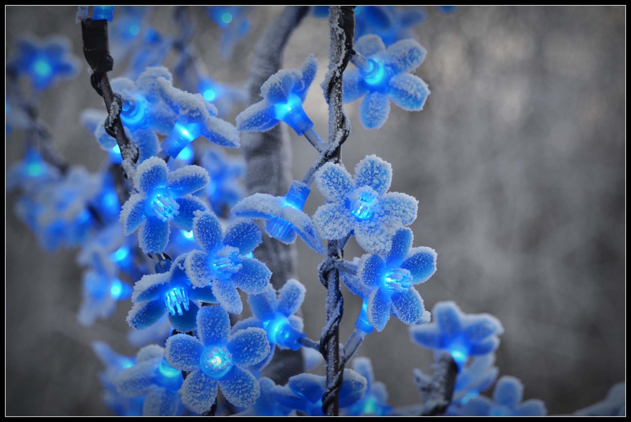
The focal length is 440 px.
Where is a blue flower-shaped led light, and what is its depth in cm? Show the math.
Location: (218, 360)
Edges: (206, 410), (218, 306)
Apparent span = sqrt((218 - 206)**2 + (410 - 306)**2) = 105 px
Actual span ~ 4.2 cm
Depth = focal length * actual span / apparent span = 440 * 4.2 / 105 = 17.6 cm
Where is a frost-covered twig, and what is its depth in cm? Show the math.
Location: (334, 154)
Edges: (331, 413), (337, 6)
Apparent span = sqrt((337 - 331)**2 + (413 - 6)**2) = 407 px
Actual span ~ 17.2 cm
Depth = focal length * actual span / apparent span = 440 * 17.2 / 407 = 18.6 cm
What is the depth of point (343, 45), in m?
0.186
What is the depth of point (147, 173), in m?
0.168
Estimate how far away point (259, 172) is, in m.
0.272
